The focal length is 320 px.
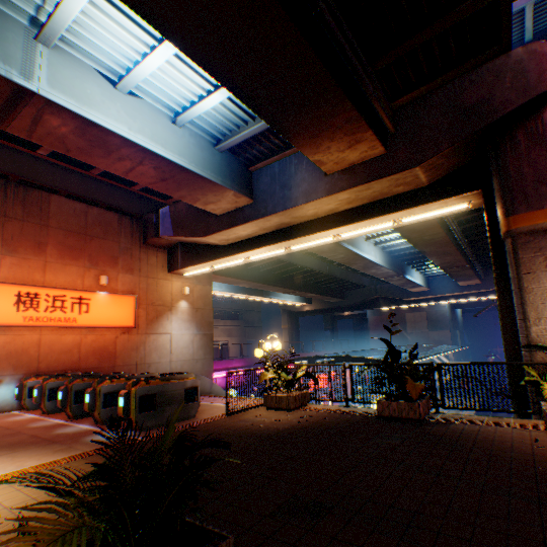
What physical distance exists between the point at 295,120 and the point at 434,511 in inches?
337

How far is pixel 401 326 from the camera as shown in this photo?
4907 centimetres

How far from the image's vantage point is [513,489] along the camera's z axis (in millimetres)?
3672

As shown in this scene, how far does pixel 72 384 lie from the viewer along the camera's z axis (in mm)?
10106

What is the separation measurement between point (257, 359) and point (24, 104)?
24.9m

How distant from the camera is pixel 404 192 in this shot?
10948mm

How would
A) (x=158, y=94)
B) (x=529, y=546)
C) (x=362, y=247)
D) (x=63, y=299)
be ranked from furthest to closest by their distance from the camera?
(x=362, y=247) > (x=63, y=299) > (x=158, y=94) > (x=529, y=546)

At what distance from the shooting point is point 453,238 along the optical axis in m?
20.6

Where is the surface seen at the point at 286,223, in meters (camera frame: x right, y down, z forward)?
(0.57, -2.02, 13.44)

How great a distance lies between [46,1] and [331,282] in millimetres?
35127

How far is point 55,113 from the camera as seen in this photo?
8406 millimetres

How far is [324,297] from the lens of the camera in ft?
135

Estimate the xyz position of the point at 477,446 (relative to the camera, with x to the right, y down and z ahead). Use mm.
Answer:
(3566, 3015, 5252)

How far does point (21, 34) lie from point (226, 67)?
461 centimetres

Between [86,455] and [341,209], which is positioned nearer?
[86,455]

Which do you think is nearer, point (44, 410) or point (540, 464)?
point (540, 464)

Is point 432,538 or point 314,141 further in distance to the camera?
point 314,141

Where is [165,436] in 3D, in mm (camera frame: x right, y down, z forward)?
(-898, 1374, 2710)

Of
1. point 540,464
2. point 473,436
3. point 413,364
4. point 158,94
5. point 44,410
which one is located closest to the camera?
point 540,464

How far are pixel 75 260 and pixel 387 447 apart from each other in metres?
14.8

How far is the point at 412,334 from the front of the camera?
47850mm

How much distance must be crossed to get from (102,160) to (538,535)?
1223cm

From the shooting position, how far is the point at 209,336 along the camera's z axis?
20140 mm
